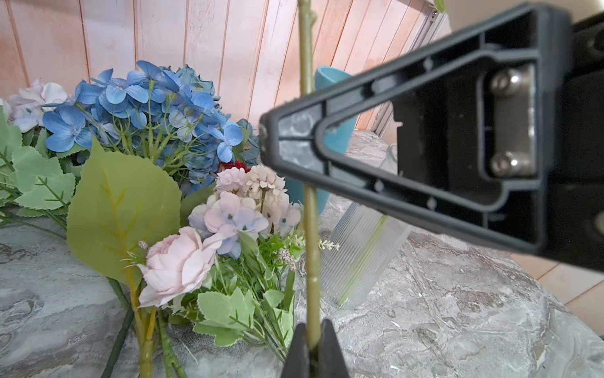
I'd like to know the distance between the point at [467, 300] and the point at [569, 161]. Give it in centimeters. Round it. 45cm
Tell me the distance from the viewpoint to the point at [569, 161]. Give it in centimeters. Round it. 8cm
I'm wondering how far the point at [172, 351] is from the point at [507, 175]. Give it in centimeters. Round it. 29cm
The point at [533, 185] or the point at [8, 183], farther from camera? The point at [8, 183]
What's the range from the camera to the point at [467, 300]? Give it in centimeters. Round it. 44cm
